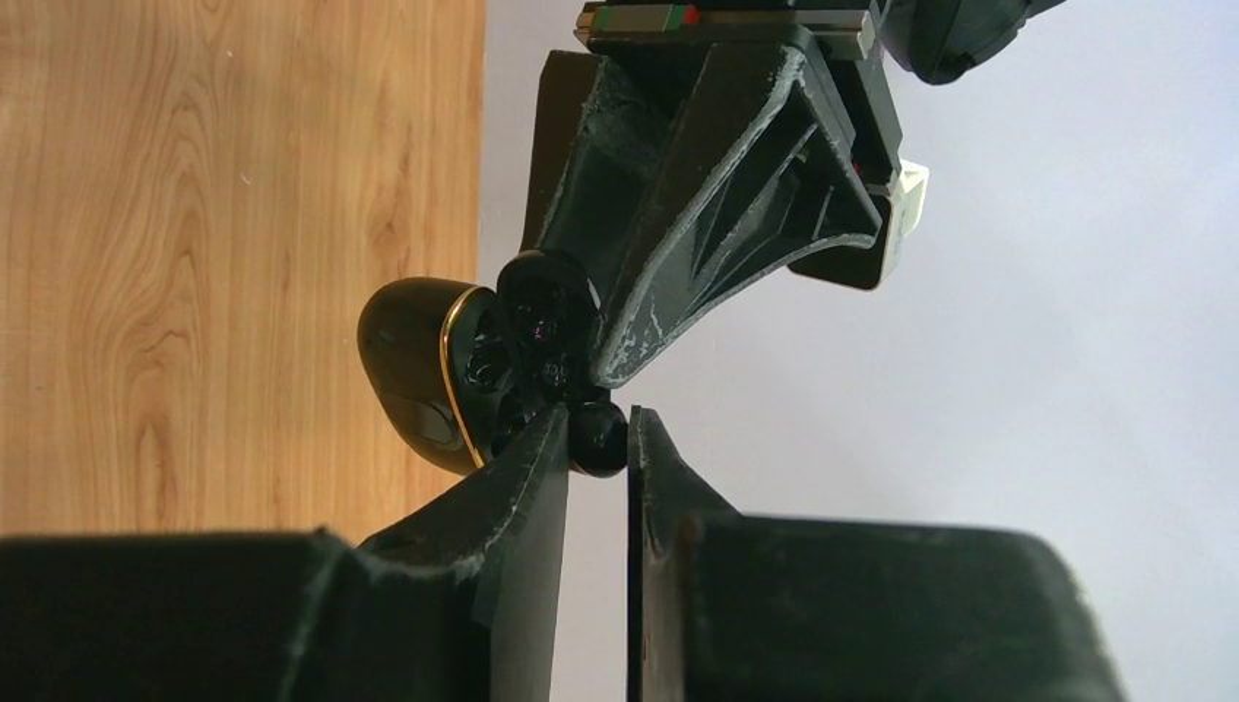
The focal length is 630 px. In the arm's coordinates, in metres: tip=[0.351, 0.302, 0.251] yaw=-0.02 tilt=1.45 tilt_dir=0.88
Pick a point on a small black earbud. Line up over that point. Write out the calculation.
Small black earbud: at (598, 435)
Where the gripper would land: left of the image
Offset right in the image ≈ -0.012 m, ignoring height (the point only appears right of the landing spot because of the viewpoint)
Offset up in the image ≈ -0.001 m
Image right, in the arm's axes = (cos(yaw), sin(yaw)) = (cos(-0.02), sin(-0.02)) = (1.000, -0.020)
Image up, in the arm's axes = (-sin(yaw), cos(yaw)) = (0.020, 1.000)
Move = offset right · image right + offset up · image up = -0.012 · (1.000, -0.020) + (-0.001) · (0.020, 1.000) = (-0.012, -0.001) m
New position = tip + move = (0.351, 0.302) + (-0.012, -0.001) = (0.339, 0.301) m
Length of the move = √((-0.012)² + (-0.001)²) = 0.012 m
Already lined up (within 0.02 m)? 0.012 < 0.02, so yes
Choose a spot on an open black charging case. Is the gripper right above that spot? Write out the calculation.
Open black charging case: at (424, 366)
Where the gripper would land: left of the image
Offset right in the image ≈ -0.028 m, ignoring height (the point only appears right of the landing spot because of the viewpoint)
Offset up in the image ≈ 0.014 m
Image right, in the arm's axes = (cos(yaw), sin(yaw)) = (cos(-0.02), sin(-0.02)) = (1.000, -0.020)
Image up, in the arm's axes = (-sin(yaw), cos(yaw)) = (0.020, 1.000)
Move = offset right · image right + offset up · image up = -0.028 · (1.000, -0.020) + 0.014 · (0.020, 1.000) = (-0.028, 0.015) m
New position = tip + move = (0.351, 0.302) + (-0.028, 0.015) = (0.323, 0.317) m
Length of the move = √((-0.028)² + 0.015²) = 0.032 m
Lined up (within 0.02 m)? 0.032 ≥ 0.02, so no
